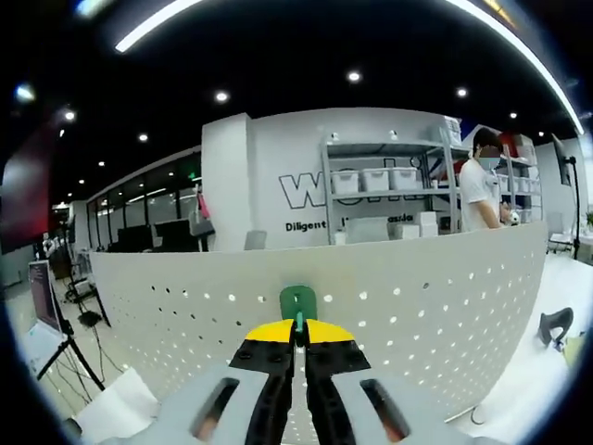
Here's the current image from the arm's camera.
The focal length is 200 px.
Question: What distance separates the surface at (365, 319) from the camera?
Options: 13cm | 21cm
Answer: 13cm

Question: What distance separates the green hook at (297, 301) from the camera?
Options: 13cm | 6cm | 3cm
Answer: 13cm

Question: What distance separates the surface at (232, 111) from the camera?
Options: 141cm | 254cm | 78cm | 43cm
Answer: 254cm

Question: What distance separates the surface at (223, 184) from the camera?
Options: 339cm | 483cm | 238cm
Answer: 238cm

